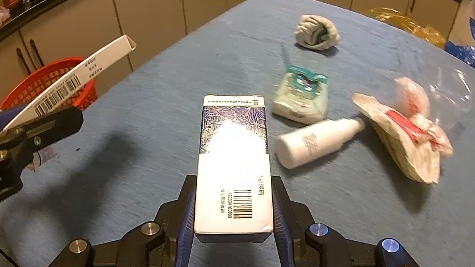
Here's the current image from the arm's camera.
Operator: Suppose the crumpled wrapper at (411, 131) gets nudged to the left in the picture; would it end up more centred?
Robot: yes
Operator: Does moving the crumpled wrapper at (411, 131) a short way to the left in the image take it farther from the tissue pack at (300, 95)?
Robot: no
